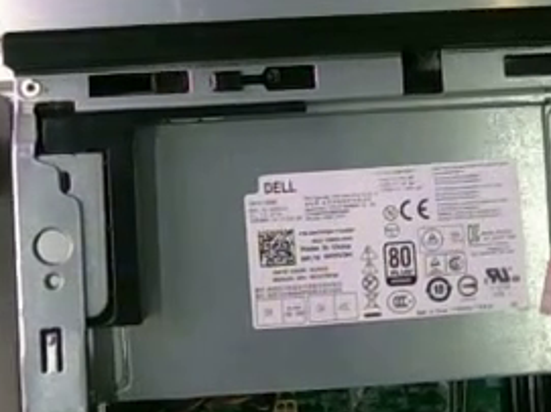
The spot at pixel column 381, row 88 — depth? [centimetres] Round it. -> 21 cm
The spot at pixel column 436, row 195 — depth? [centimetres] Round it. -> 23 cm
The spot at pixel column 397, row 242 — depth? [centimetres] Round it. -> 23 cm
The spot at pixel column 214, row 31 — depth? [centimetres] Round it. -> 21 cm
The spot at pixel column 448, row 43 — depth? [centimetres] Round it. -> 21 cm
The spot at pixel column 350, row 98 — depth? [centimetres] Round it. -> 21 cm
